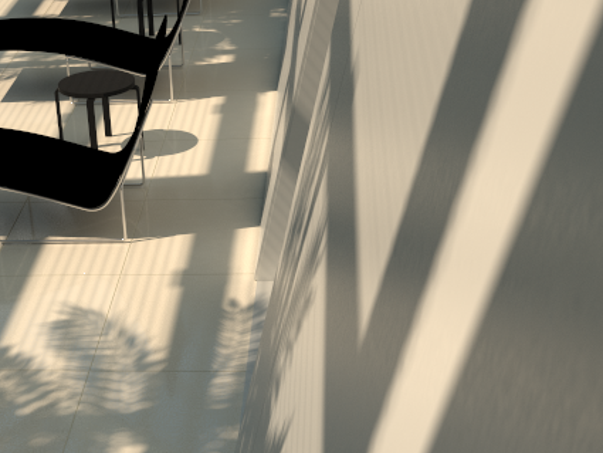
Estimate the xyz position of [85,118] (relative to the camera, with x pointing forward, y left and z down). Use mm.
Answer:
(10000, 1708, -844)

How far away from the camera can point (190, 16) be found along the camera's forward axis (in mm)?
12631

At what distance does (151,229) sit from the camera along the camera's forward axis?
8.02 metres

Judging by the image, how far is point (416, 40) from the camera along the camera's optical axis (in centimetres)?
225

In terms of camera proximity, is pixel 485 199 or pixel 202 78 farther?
pixel 202 78

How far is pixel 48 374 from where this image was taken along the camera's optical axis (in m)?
6.35

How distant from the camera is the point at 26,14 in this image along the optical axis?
12.9 m

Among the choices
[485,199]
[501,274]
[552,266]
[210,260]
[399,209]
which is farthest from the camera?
[210,260]

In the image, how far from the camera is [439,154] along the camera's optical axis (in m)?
1.74

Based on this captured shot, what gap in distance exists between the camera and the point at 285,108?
25.3ft

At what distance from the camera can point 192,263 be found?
755cm

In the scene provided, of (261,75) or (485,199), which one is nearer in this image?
(485,199)

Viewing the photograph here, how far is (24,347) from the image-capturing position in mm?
6623

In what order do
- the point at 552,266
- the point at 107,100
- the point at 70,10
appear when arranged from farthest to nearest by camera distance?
1. the point at 70,10
2. the point at 107,100
3. the point at 552,266

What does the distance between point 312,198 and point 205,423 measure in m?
2.29

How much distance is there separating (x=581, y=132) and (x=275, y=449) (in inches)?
92.9

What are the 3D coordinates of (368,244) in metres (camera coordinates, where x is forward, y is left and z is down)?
(2.29, -0.12, 0.04)

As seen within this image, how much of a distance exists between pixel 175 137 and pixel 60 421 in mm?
3965

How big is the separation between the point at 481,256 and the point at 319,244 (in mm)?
1982

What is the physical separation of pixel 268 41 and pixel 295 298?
822 cm

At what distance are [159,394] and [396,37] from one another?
3.89 meters

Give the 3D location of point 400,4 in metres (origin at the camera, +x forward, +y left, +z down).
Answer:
(2.62, -0.19, -0.43)

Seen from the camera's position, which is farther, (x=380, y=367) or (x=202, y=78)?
(x=202, y=78)
